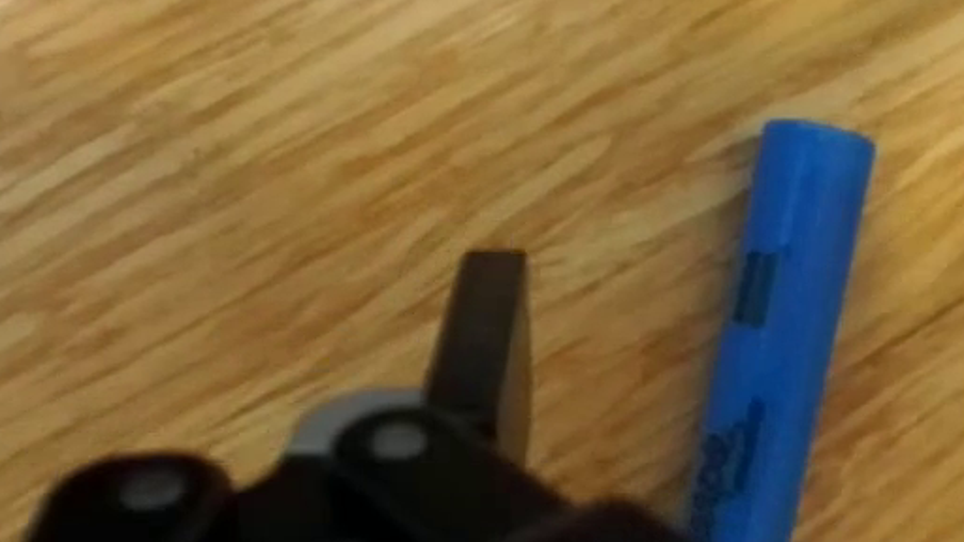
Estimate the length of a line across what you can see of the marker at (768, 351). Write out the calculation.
True size ≈ 1.7 cm
Opposite edges: (718, 341), (828, 364)
Size in the image = √((828 − 718)² + (364 − 341)²) = 112 px
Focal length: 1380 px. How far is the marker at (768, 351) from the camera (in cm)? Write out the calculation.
Depth = focal length × true size ÷ size in the image = 1380 × 1.7 ÷ 112 = 20.9 cm
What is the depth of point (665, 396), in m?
0.220
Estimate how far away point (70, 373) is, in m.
0.207
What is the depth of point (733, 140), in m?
0.226
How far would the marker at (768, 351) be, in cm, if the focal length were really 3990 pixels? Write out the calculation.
Depth = focal length × true size ÷ size in the image = 3990 × 1.7 ÷ 112 = 60.6 cm
